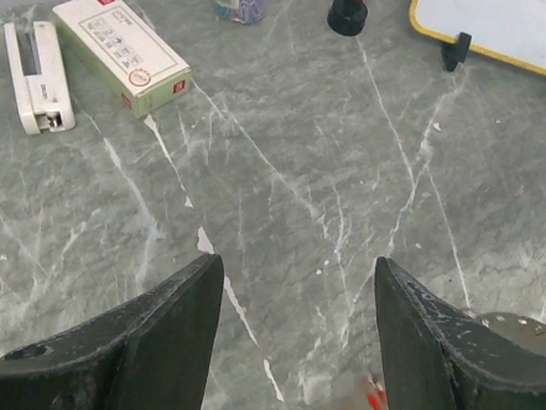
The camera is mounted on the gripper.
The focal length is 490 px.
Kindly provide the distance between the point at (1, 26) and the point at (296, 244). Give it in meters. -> 0.33 meters
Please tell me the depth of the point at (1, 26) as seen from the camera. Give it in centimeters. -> 45 centimeters
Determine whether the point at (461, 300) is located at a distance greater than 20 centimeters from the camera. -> Yes
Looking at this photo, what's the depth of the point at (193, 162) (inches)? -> 16 inches
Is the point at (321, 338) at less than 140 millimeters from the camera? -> No
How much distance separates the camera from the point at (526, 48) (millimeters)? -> 509 millimeters
